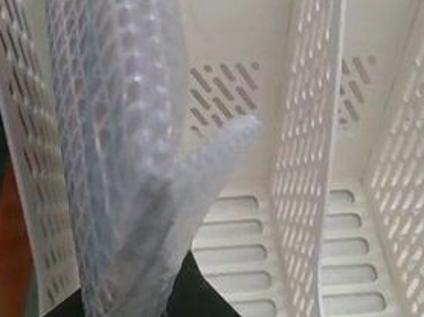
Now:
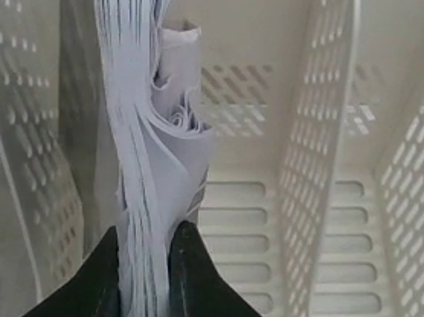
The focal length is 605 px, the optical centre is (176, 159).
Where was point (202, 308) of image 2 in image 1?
on the gripper
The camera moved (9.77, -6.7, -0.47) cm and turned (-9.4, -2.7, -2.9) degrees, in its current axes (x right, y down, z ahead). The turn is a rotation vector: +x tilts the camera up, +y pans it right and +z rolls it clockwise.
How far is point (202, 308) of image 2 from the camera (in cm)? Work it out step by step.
Same point in image 1: it moves with the camera, so can't triangulate
Depth by eye ≈ 9.1 cm
